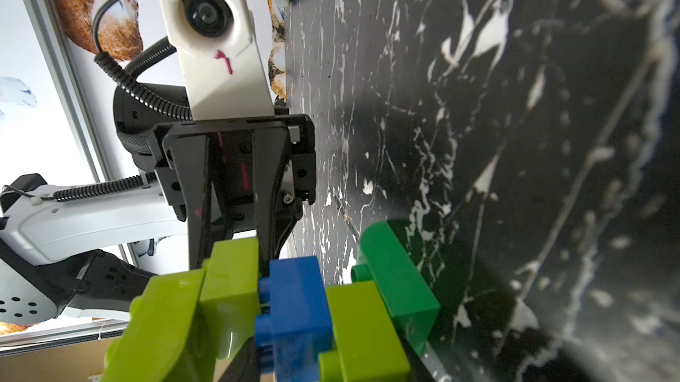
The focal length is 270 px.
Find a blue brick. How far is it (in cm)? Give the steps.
Position in the image: (293, 330)
Opposite edges: (255, 326), (330, 319)
Span in pixels = sqrt((330 - 255)^2 + (326 - 319)^2) = 75 px
Real span ≈ 2.1 cm
Depth = focal length * real span / span in pixels = 270 * 2.1 / 75 = 7.6 cm
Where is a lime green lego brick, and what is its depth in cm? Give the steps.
Position in the image: (364, 370)
Opposite edges: (319, 356), (405, 355)
Span in pixels = sqrt((405 - 319)^2 + (356 - 355)^2) = 86 px
Real span ≈ 2.2 cm
Depth = focal length * real span / span in pixels = 270 * 2.2 / 86 = 6.9 cm
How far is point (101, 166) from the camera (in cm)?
63.1
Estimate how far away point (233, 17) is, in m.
0.122
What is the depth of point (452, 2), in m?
0.065
